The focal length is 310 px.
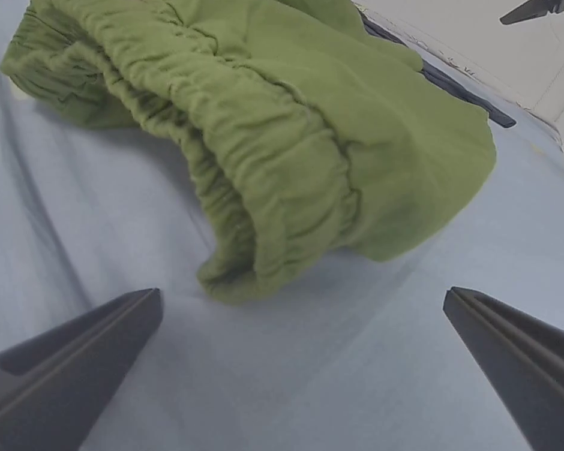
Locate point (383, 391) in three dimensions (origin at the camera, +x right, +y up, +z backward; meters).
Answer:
(0.033, -0.058, -0.101)

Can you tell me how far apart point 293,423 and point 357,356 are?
3.3 cm

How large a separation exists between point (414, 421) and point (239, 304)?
0.071 meters

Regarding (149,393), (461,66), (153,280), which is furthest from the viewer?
(461,66)

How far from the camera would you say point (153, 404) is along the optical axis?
3.09 inches

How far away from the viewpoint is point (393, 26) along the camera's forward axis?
0.832 metres

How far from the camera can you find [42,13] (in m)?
0.091

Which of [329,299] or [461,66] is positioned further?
[461,66]

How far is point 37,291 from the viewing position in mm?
82

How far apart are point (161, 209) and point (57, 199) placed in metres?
0.039

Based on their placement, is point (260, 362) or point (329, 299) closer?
point (260, 362)

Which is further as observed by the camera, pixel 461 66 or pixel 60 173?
pixel 461 66

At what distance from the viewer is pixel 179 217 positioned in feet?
0.390

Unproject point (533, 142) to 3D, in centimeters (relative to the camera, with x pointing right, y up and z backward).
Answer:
(48.0, 13.3, -47.1)

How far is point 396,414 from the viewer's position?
0.097 m

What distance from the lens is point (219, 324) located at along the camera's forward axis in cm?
9.9

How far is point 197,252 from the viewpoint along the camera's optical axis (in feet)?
0.370

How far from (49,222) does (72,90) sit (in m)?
0.058

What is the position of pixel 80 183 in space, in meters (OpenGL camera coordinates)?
(-0.078, 0.013, -0.109)

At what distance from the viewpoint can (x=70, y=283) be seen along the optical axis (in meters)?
0.088

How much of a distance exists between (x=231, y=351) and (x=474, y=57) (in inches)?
39.83

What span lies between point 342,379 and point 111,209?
0.326 feet

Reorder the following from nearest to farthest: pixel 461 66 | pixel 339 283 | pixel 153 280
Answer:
pixel 153 280 → pixel 339 283 → pixel 461 66
